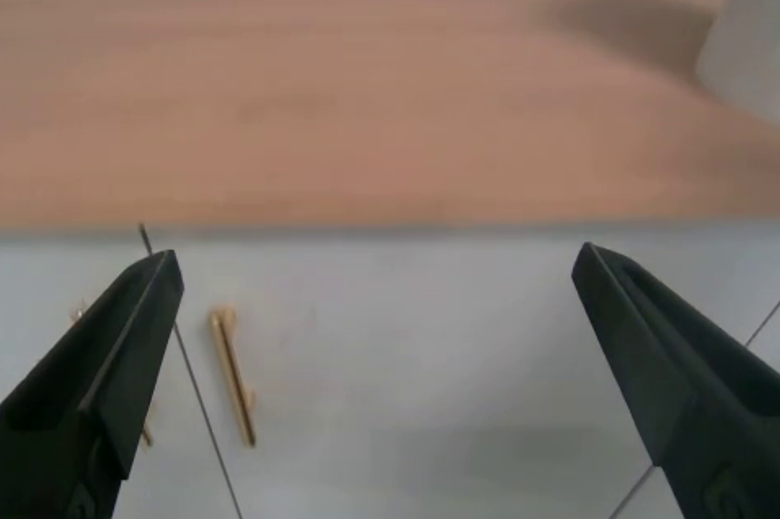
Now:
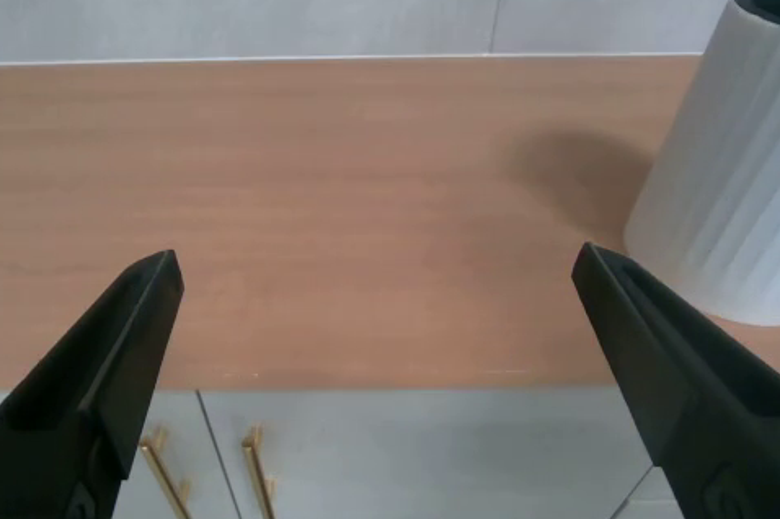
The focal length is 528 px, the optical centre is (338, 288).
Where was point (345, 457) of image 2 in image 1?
[345, 346]
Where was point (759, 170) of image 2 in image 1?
out of view
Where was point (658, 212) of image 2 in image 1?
[758, 6]
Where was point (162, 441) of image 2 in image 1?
hidden
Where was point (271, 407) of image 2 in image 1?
[244, 249]
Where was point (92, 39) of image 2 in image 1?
out of view
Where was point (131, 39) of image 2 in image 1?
out of view
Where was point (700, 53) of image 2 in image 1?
out of view
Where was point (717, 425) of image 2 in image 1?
on the gripper
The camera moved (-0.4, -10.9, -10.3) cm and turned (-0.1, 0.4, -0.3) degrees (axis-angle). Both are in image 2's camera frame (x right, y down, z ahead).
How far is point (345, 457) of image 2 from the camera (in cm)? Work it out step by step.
In image 1: (345, 346)
Lens distortion: small
Corrected for the turn = (345, 346) rotated by (0.1, -0.4, 0.3) degrees = (341, 345)
Shift in y = 345 − 457 = -112 px
Pixels from centre = 345 − 288 = 57 px
Depth = (focal length × move down − pixels from centre × move ahead) ÷ shift = (528 × (-10.9) − 57 × (-10.3)) ÷ (-112) = (-5755.2 − (-587.1)) ÷ (-112) = -5168.1 ÷ (-112) = 46.1 cm
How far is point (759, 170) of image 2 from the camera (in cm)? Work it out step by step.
In image 1: out of view, so can't triangulate
Depth by eye ≈ 33.3 cm
